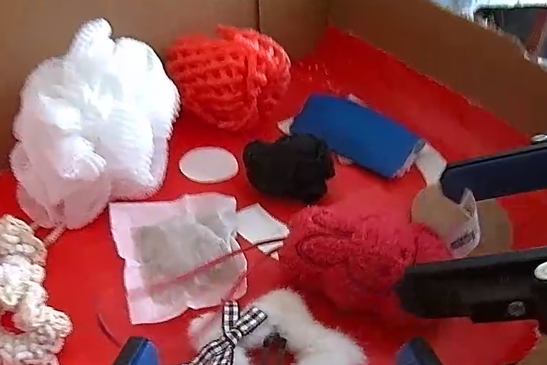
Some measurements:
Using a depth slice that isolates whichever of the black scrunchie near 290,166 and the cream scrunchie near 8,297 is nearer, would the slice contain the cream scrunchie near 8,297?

Yes

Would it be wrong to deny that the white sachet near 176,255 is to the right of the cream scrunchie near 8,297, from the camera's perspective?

Yes

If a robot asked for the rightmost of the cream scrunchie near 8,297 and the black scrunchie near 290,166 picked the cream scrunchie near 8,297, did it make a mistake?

Yes

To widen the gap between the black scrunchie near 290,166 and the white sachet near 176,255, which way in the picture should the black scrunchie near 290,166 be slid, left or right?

Right

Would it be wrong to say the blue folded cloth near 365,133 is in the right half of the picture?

No

